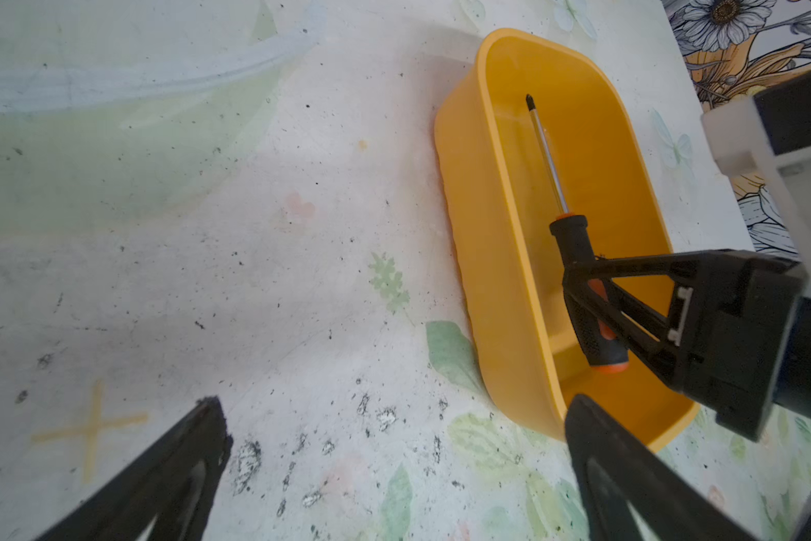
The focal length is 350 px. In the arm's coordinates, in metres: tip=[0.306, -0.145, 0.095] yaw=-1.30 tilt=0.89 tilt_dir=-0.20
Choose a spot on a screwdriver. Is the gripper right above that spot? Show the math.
Screwdriver: pixel (604, 350)
Spot straight below the gripper: (313, 383)
Offset right in the picture ≈ 0.175 m
Offset up in the picture ≈ 0.011 m
Picture right, in the arm's axes = (cos(yaw), sin(yaw)) = (cos(-1.30), sin(-1.30)) = (0.267, -0.964)
Picture up, in the arm's axes = (-sin(yaw), cos(yaw)) = (0.964, 0.267)
Move = offset right * picture right + offset up * picture up = 0.175 * (0.267, -0.964) + 0.011 * (0.964, 0.267) = (0.057, -0.166) m
Target = tip + move = (0.306, -0.145) + (0.057, -0.166) = (0.363, -0.311) m
Length of the move = sqrt(0.057^2 + (-0.166)^2) = 0.176 m
Lined up (within 0.02 m)? 0.176 >= 0.02, so no
